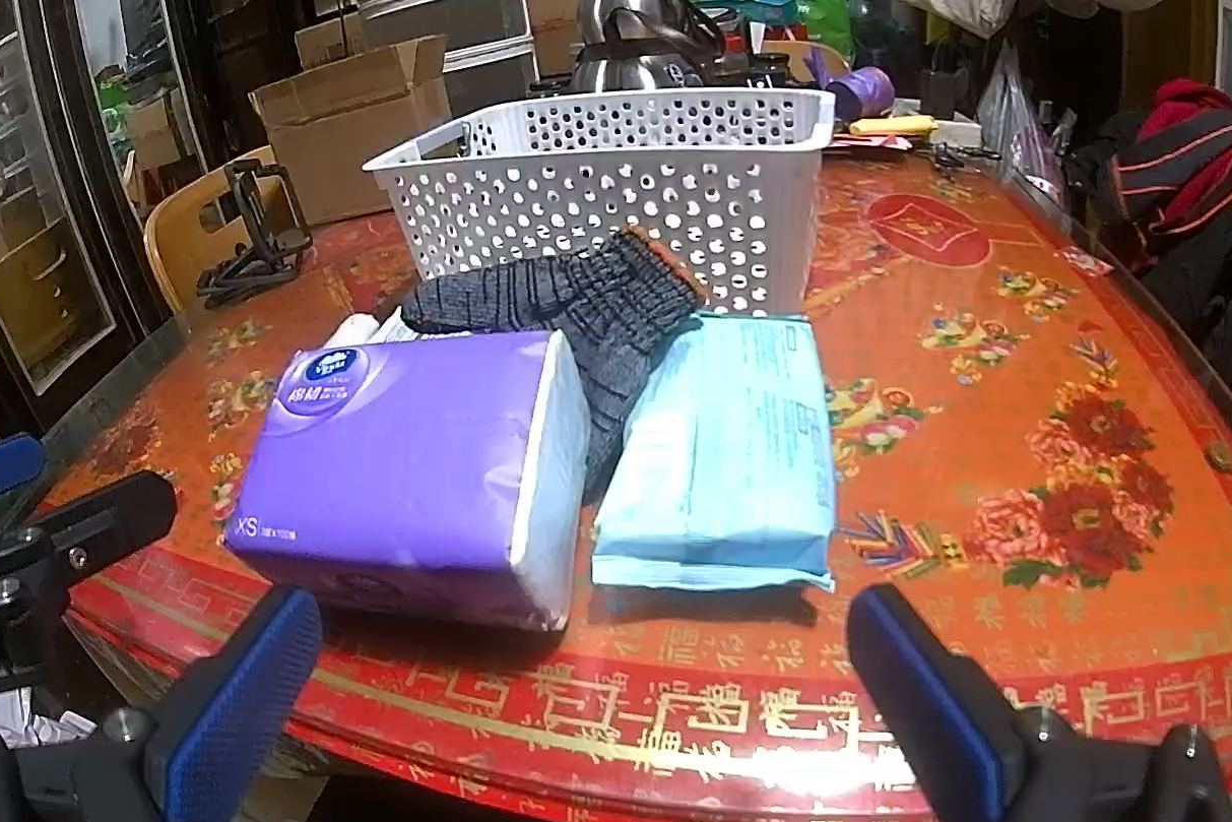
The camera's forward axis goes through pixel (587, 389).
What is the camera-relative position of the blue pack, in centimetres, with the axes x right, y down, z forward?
(5.3, 1.7, 23.2)
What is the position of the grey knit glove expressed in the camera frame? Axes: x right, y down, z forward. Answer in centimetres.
(0.4, -4.1, 29.0)
